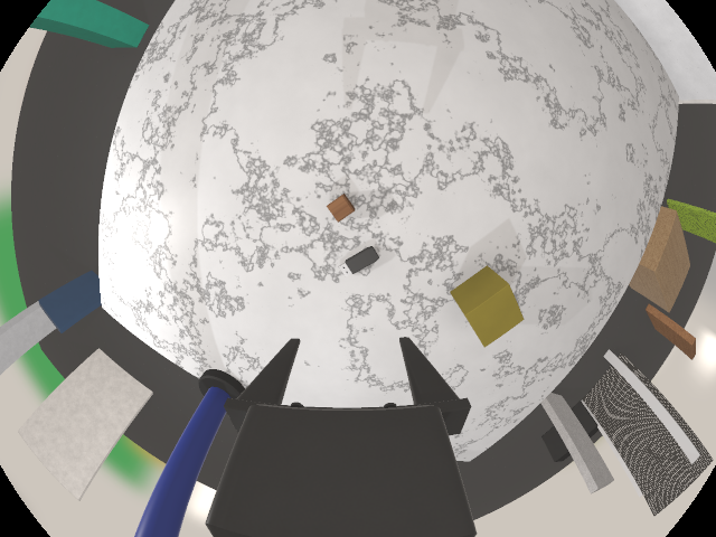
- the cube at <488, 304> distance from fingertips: 16.1 centimeters.
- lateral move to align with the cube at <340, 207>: Left: 1.1 centimeters.
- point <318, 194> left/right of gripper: Left.
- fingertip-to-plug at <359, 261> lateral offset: Right: 0.7 centimeters.
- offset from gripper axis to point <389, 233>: Right: 3.9 centimeters and up: 3.8 centimeters.
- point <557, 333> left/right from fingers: Right: 32.7 centimeters.
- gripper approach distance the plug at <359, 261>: 13.1 centimeters.
